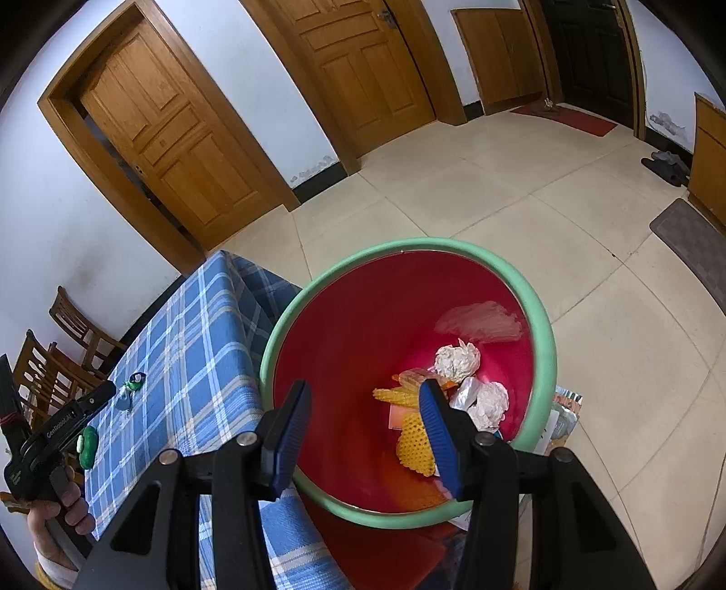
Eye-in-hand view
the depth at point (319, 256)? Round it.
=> About 126 cm from the camera.
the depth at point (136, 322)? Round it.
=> About 176 cm from the camera.
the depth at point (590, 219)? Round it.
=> About 76 cm from the camera.
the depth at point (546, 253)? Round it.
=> About 77 cm from the camera.
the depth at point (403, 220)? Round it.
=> About 117 cm from the camera.
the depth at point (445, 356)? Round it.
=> About 39 cm from the camera.
